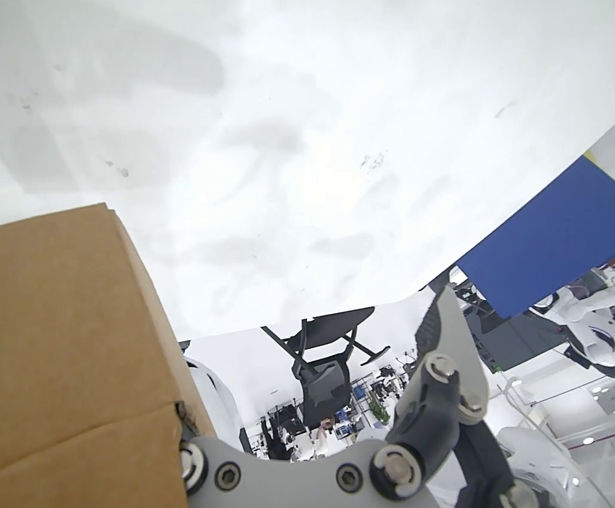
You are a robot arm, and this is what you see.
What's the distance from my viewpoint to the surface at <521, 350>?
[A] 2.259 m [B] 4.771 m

B

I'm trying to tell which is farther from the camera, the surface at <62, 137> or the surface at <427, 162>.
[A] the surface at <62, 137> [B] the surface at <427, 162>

B

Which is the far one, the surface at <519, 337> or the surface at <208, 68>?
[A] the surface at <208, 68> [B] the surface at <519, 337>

B

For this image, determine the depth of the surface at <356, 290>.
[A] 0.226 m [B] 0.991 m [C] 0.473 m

C

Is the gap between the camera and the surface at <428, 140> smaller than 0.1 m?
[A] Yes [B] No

B

